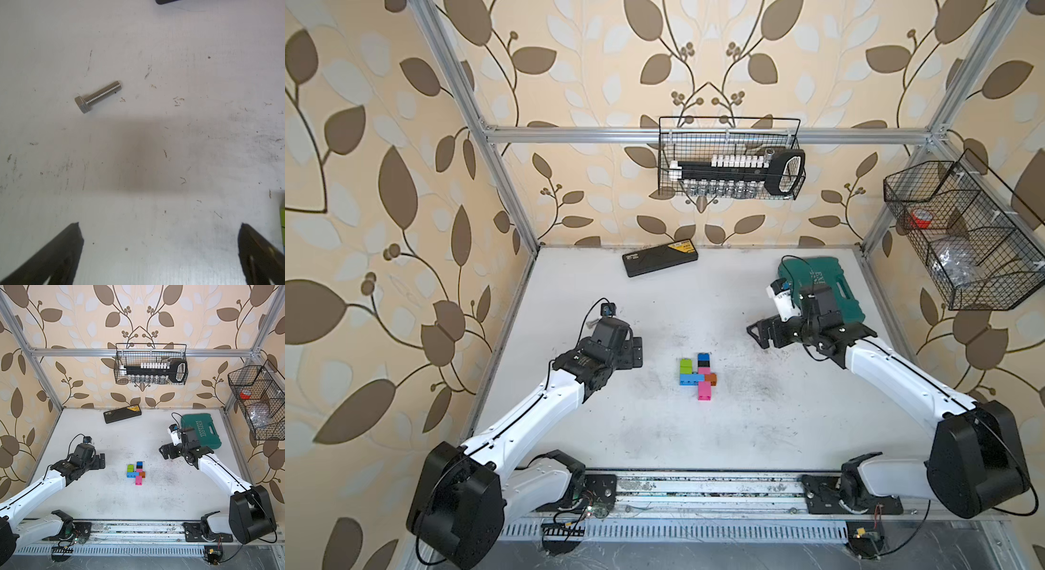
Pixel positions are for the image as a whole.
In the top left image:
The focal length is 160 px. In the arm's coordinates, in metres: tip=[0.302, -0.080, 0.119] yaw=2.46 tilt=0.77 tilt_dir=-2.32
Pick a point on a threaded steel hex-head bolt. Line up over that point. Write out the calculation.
Threaded steel hex-head bolt: pixel (97, 97)
Where the gripper would land: (154, 212)
Offset right in the image ~ -0.082 m
Offset up in the image ~ 0.146 m
Image right, in the arm's axes = (cos(yaw), sin(yaw)) = (cos(2.46), sin(2.46)) = (-0.777, 0.630)
Image up, in the arm's axes = (-sin(yaw), cos(yaw)) = (-0.630, -0.777)
Move = offset right * image right + offset up * image up = -0.082 * (-0.777, 0.630) + 0.146 * (-0.630, -0.777) = (-0.028, -0.165) m
Goal = tip + move = (0.302, -0.080) + (-0.028, -0.165) = (0.274, -0.245) m
Length of the move = sqrt((-0.028)**2 + (-0.165)**2) = 0.167 m
Lined up already (within 0.02 m)? 0.167 >= 0.02, so no
